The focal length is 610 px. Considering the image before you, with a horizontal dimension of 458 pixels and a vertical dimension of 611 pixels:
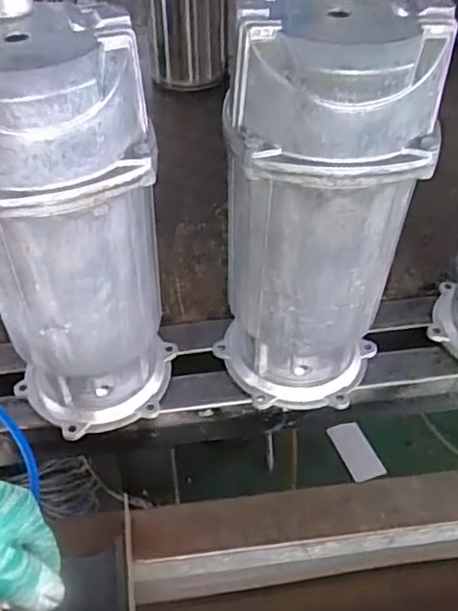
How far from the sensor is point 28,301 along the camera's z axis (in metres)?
0.40

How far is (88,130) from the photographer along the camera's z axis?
325 millimetres

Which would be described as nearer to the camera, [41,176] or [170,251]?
[41,176]

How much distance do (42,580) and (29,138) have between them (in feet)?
0.82

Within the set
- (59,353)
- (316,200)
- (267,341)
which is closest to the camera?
(316,200)

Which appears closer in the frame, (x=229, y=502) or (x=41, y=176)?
(x=41, y=176)

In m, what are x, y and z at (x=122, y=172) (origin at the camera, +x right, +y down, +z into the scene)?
(-0.061, -0.075, 0.345)

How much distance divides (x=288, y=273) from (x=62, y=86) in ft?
0.62

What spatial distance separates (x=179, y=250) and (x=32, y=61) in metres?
0.36

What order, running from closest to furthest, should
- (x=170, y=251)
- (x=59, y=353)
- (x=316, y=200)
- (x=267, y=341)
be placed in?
(x=316, y=200)
(x=59, y=353)
(x=267, y=341)
(x=170, y=251)

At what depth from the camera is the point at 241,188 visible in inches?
15.74

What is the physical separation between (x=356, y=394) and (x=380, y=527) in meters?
0.12

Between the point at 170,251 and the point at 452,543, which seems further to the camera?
the point at 170,251

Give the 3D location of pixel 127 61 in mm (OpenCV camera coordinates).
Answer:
(-56, -133, 336)

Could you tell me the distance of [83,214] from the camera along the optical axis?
0.35 m

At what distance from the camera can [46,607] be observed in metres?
0.35

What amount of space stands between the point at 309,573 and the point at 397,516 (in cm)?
9.2

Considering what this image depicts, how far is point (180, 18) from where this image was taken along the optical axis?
2.883 feet

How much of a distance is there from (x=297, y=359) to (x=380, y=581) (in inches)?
8.46

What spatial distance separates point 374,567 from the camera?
0.51 meters

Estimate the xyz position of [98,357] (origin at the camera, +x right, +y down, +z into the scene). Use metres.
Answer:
(-0.095, 0.038, 0.436)

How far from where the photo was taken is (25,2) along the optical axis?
1.158 ft

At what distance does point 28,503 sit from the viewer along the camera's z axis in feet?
1.19
